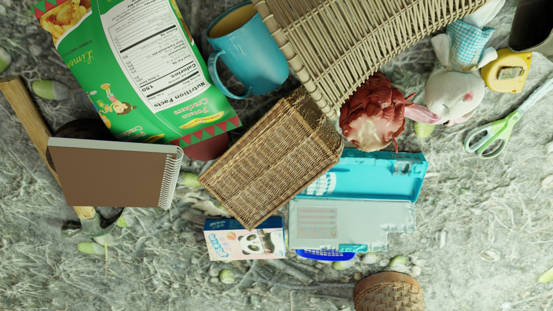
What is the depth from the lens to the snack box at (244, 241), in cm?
77.9
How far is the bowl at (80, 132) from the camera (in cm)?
63.6
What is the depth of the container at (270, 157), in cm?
58.9
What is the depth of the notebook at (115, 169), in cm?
62.1
